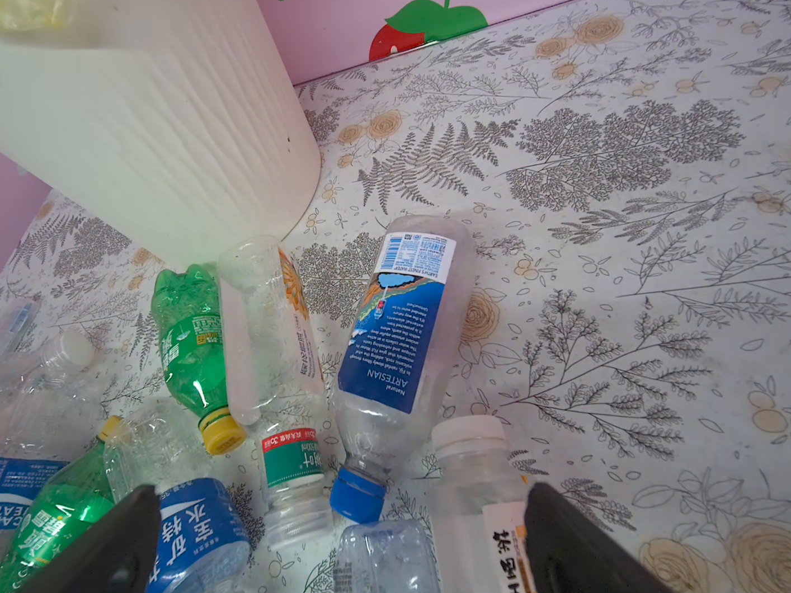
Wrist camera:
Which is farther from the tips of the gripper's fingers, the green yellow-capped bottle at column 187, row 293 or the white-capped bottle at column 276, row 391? The green yellow-capped bottle.
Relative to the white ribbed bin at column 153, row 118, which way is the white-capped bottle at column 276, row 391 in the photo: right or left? Right.
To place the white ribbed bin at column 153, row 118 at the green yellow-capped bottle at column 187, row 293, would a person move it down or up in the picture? Down.
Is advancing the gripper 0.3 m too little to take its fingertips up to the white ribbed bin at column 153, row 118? No.
